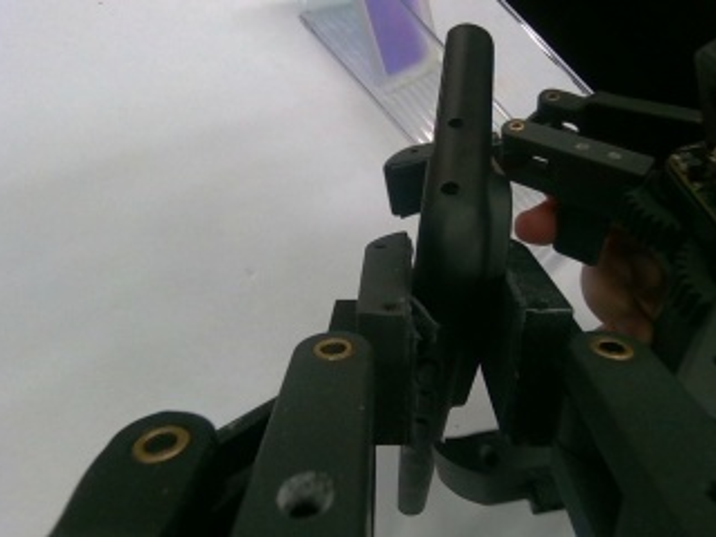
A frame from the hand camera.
Pixel (352, 186) sits 12.4 inches from the camera.
The image puts the case near (466, 189) at a depth of 3.3 inches.
The z-distance from the camera to pixel (710, 280) is 4.6 inches.
